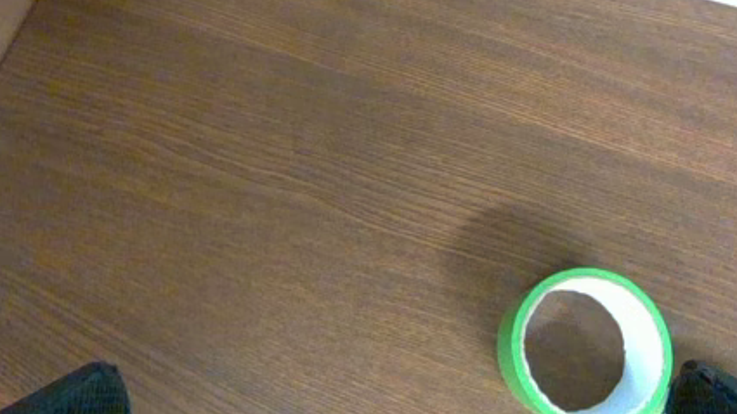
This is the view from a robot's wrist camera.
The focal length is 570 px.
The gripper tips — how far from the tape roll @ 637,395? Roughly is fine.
~11 inches.
